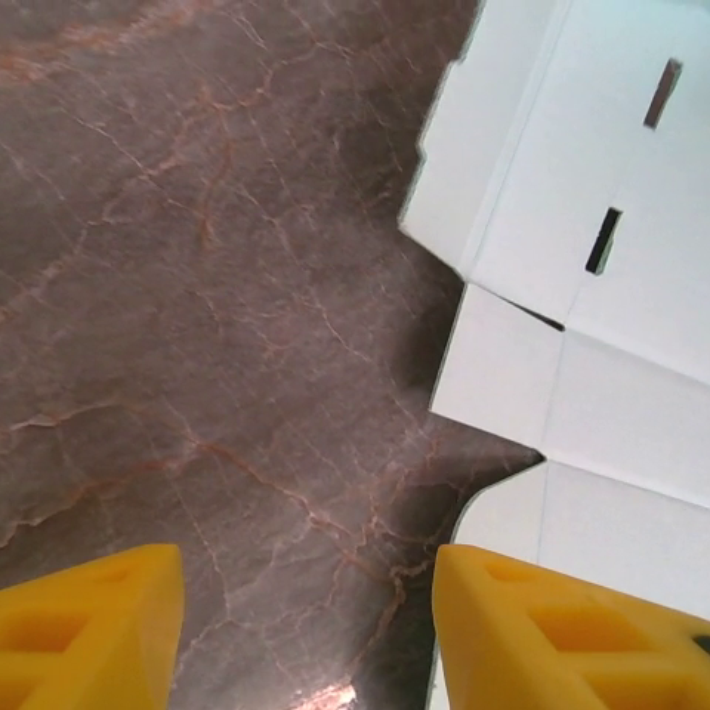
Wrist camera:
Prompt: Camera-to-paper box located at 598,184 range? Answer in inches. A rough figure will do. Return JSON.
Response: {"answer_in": 7}

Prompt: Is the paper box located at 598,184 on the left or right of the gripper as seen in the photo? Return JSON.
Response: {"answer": "right"}

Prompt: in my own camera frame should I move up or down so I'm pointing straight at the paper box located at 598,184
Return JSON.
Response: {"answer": "up"}

